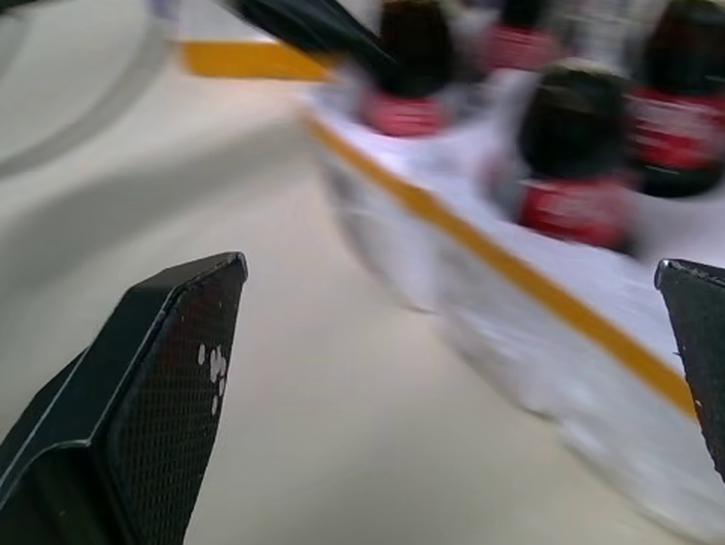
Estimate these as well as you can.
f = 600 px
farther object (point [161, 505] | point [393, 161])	Point [393, 161].
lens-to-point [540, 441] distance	26.0 cm.
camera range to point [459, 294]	25.3 cm.
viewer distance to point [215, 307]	8.6 cm.
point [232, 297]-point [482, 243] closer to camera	Point [232, 297].
